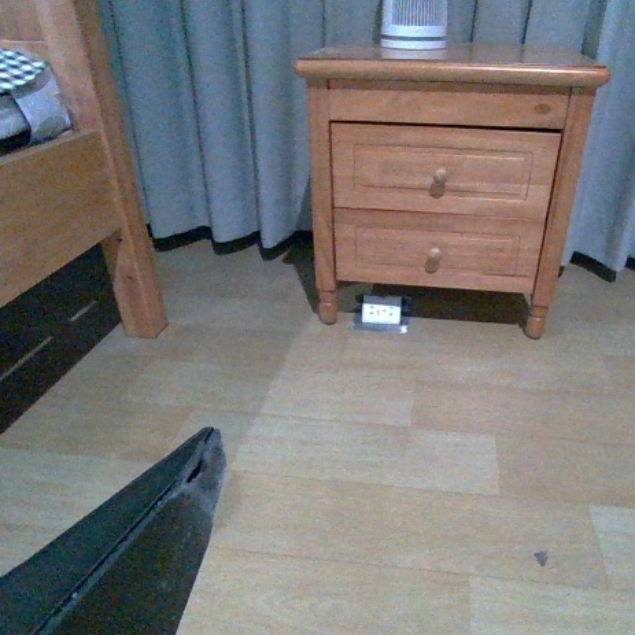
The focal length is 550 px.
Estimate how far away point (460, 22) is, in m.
1.053
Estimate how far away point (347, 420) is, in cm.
89.2
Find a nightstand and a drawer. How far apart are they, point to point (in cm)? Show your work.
Nightstand: pixel (447, 151), depth ≈ 90.3 cm
Drawer: pixel (388, 168), depth ≈ 93.0 cm
Difference in the image plane ≈ 9.9 cm
Depth difference = 93.0 - 90.3 = 2.7 cm
Total distance = √(difference in the image plane² + depth difference²) = √(9.9² + 2.7²) = 10.3 cm
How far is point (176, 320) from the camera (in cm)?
113.6
